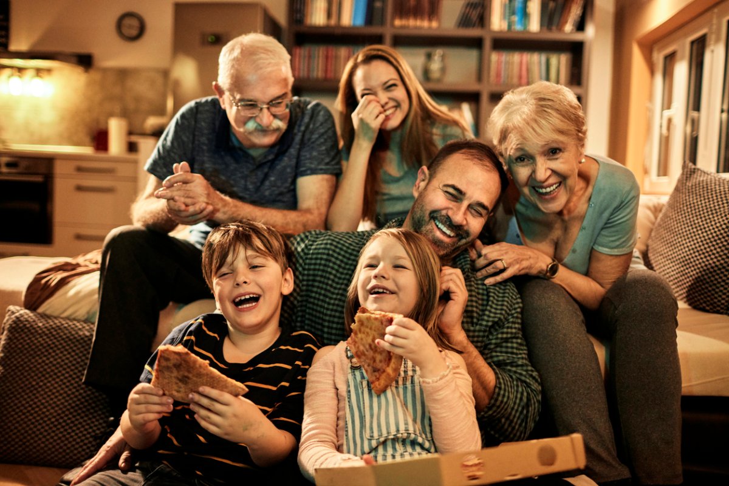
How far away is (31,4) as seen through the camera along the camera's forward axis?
5.81m

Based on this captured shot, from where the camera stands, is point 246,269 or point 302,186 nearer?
point 246,269

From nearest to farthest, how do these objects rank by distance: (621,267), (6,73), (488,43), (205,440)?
(205,440)
(621,267)
(488,43)
(6,73)

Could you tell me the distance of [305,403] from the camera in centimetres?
134

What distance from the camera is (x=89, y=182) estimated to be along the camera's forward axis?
5.23 meters

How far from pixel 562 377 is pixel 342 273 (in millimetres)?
625

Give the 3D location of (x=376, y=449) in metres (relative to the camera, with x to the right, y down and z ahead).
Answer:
(0.03, 0.41, 1.26)

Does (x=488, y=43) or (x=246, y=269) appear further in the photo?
(x=488, y=43)

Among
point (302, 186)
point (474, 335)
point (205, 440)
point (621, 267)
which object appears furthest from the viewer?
point (302, 186)

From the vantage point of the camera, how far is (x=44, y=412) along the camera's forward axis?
190 centimetres

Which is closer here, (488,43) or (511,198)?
(511,198)

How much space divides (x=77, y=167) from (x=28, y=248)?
836mm

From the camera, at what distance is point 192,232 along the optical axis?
2264 millimetres

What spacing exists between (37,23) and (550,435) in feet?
19.9

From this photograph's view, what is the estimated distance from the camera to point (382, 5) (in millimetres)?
4934

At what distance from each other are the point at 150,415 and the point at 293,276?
56 cm

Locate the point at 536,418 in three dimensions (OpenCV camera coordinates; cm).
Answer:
(42, 43, 152)

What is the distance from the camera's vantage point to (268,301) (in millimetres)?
1444

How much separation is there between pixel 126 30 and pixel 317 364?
5.28m

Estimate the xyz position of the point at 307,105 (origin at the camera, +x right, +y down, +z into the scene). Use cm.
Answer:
(-21, -52, 234)

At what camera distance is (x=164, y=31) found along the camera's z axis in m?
5.69

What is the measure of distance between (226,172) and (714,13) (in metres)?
3.30

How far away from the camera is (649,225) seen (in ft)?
9.11
